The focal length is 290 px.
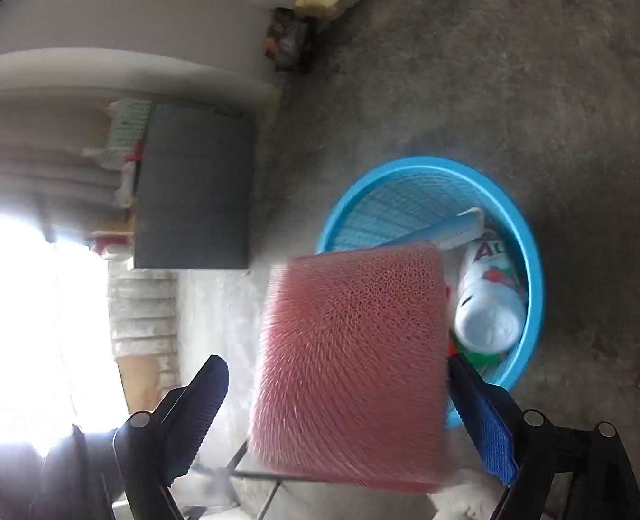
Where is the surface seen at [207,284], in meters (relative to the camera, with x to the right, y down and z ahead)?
(-0.571, 0.118, 1.397)

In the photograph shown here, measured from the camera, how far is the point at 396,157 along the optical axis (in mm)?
502

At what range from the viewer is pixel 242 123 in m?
0.963

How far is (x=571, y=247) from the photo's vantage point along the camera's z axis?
0.851ft

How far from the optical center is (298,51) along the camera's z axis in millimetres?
668

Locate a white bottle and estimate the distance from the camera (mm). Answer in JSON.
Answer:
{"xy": [487, 307], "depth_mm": 196}

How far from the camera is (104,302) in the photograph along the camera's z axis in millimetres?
1703

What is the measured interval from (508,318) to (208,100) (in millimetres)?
1130

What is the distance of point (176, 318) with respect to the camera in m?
2.067

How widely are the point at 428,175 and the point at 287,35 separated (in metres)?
0.709

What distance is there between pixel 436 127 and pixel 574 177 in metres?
0.247

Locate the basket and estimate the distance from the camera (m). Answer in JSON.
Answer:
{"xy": [532, 273], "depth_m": 0.156}

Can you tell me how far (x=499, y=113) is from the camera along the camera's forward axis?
339mm

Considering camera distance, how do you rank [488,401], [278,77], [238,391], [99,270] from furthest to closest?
[99,270] > [238,391] > [278,77] > [488,401]

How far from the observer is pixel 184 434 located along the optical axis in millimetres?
74

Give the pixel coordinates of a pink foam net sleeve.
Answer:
[354,364]

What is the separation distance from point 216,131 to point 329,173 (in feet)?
1.703

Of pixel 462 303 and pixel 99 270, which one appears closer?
pixel 462 303

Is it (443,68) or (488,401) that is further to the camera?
(443,68)

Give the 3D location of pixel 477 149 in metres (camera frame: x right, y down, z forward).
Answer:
(0.233, -0.173, 0.373)
